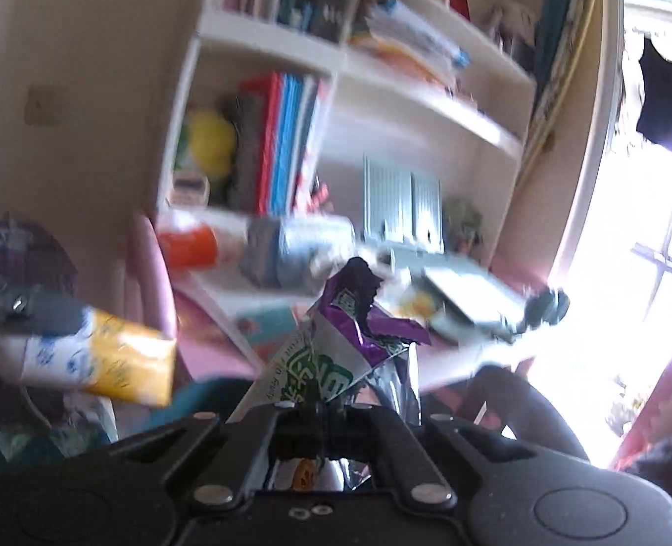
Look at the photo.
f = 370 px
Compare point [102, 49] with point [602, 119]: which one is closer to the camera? point [102, 49]
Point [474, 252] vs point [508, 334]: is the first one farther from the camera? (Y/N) Y
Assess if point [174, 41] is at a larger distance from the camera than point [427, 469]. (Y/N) Y
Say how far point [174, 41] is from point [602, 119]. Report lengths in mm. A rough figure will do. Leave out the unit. 1369
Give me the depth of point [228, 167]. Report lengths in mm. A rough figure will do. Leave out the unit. 685
